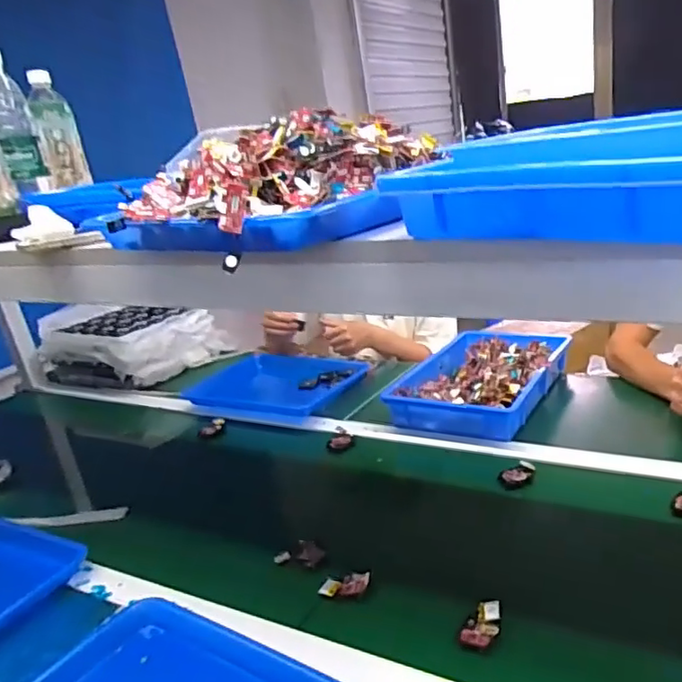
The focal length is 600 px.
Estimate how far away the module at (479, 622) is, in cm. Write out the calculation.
Endpoints: (499, 601), (467, 649)
Real span ~ 5.9 cm
Span in the image = sqrt((499 - 467)**2 + (649 - 601)**2) = 58 px
Distance from the camera = focal length * real span / span in the image = 600 * 5.9 / 58 = 61.0 cm
